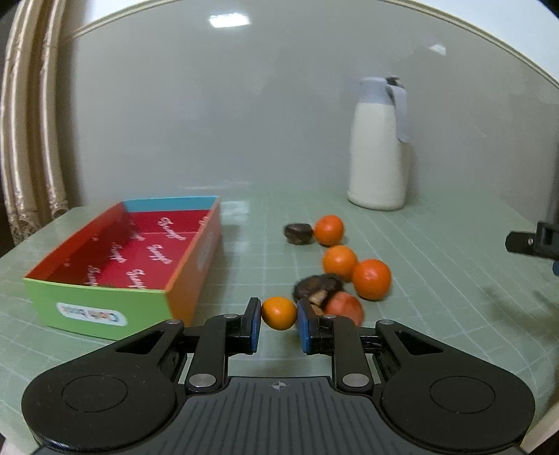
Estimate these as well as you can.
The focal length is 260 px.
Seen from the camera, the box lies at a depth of 28.0 cm.
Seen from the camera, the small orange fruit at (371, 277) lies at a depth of 22.7 cm.
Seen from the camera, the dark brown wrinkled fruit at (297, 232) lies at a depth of 34.0 cm.
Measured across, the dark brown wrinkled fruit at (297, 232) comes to 3.8 cm.
